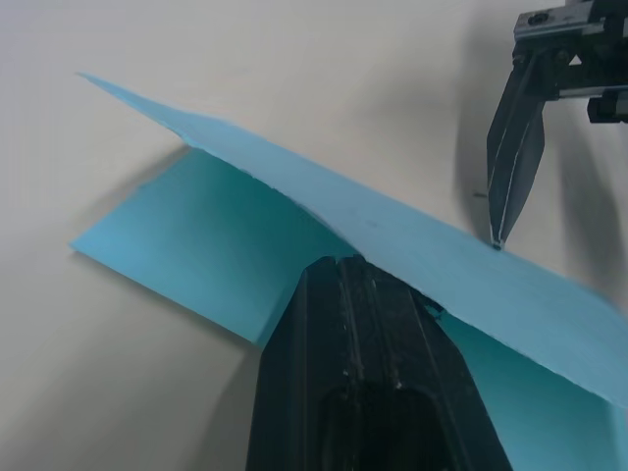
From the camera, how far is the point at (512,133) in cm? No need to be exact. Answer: 14
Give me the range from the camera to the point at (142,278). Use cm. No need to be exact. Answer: 10
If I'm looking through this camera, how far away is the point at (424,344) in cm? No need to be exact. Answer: 6
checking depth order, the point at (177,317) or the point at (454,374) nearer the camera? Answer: point at (454,374)
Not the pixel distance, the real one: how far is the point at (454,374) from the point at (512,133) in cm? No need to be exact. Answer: 12
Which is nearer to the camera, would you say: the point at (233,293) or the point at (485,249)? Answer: point at (233,293)
